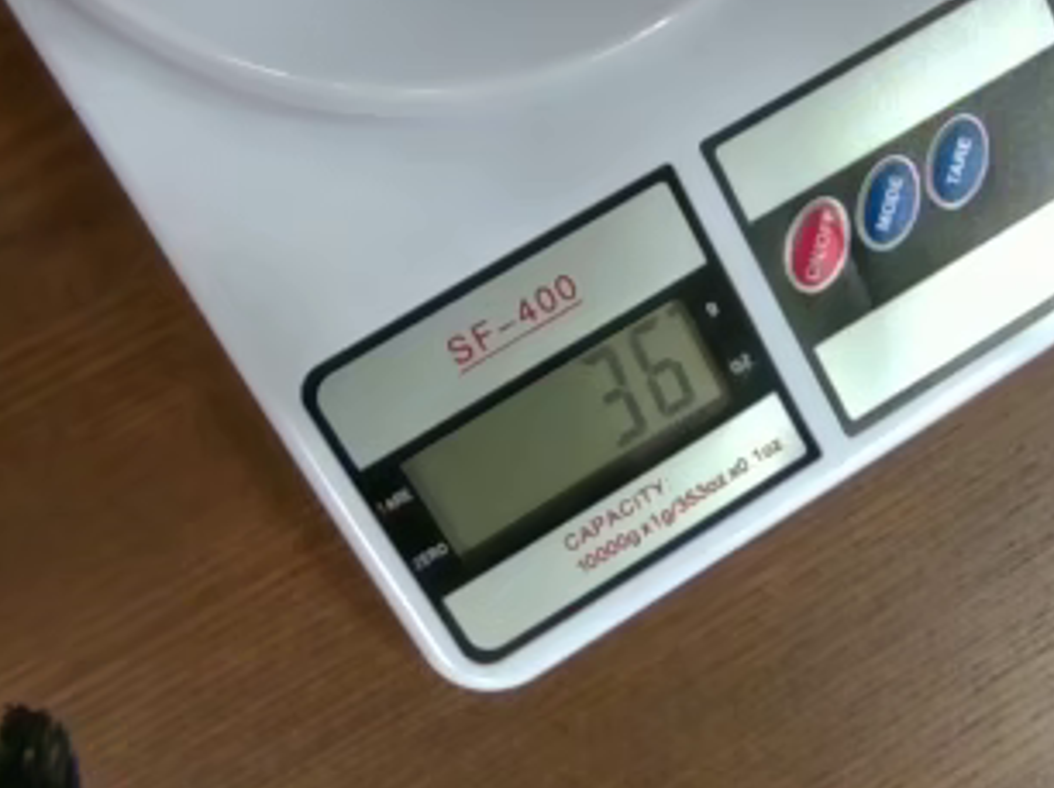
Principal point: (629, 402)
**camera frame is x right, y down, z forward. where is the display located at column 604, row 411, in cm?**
-0.4, 0.1, 18.1

